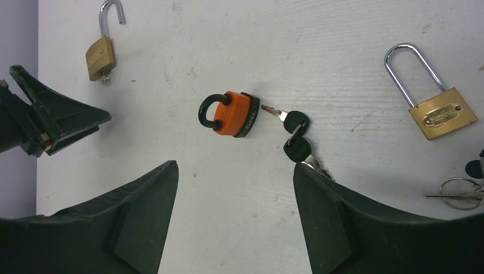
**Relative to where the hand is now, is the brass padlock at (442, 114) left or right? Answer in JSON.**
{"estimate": "right"}

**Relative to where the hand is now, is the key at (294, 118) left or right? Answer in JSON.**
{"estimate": "right"}

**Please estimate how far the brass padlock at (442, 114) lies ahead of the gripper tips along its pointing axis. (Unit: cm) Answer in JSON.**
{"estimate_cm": 3.8}

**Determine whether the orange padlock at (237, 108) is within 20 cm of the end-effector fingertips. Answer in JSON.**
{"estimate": true}

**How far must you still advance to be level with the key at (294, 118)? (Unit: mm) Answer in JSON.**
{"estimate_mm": 81}

